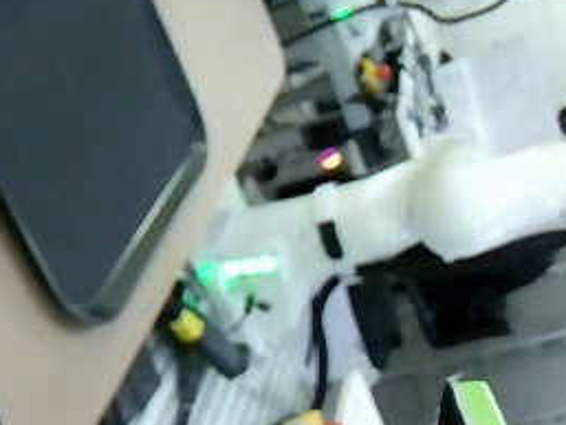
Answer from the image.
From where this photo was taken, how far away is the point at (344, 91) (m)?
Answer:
2.45 m
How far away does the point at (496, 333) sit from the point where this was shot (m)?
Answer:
3.32 m
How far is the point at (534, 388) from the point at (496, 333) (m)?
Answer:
0.66 m
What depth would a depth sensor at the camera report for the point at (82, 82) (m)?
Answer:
0.61 m
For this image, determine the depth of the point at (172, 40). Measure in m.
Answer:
0.80 m
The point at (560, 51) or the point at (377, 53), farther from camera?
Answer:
The point at (560, 51)
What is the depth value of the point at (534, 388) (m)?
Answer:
3.78 m
